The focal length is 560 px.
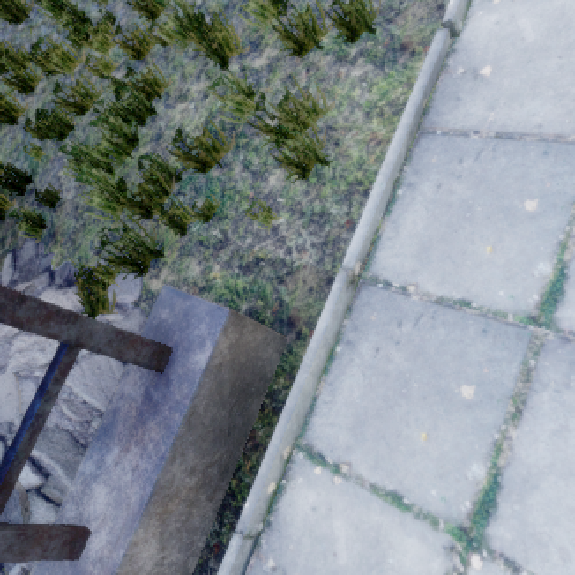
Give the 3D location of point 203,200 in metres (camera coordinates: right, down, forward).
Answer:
(-0.65, -0.69, 4.30)

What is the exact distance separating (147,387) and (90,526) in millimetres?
739

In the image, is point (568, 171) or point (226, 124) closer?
point (568, 171)

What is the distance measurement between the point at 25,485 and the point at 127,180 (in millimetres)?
2549

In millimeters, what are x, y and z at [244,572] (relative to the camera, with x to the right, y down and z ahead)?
(-235, 1474, 3118)

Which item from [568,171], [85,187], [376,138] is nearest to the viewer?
[568,171]

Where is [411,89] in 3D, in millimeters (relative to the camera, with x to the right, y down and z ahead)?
(797, -1294, 3562)

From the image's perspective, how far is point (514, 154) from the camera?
3.05 m

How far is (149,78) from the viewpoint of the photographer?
4.99 metres

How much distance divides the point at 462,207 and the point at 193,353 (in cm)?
167

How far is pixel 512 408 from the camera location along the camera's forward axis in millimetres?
2672

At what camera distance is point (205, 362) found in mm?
2956

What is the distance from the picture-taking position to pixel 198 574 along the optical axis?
3.28 metres

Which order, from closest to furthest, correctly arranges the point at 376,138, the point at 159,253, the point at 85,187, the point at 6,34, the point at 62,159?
1. the point at 376,138
2. the point at 159,253
3. the point at 85,187
4. the point at 62,159
5. the point at 6,34

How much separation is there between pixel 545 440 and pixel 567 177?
50.4 inches

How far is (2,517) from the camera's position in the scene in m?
3.86

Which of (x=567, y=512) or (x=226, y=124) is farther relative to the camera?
(x=226, y=124)

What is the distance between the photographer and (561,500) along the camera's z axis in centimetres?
247

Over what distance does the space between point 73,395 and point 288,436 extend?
1720 mm

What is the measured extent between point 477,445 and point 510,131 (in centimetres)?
167

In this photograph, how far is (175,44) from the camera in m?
5.30

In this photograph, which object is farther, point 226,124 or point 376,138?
point 226,124

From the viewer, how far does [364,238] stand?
323 centimetres
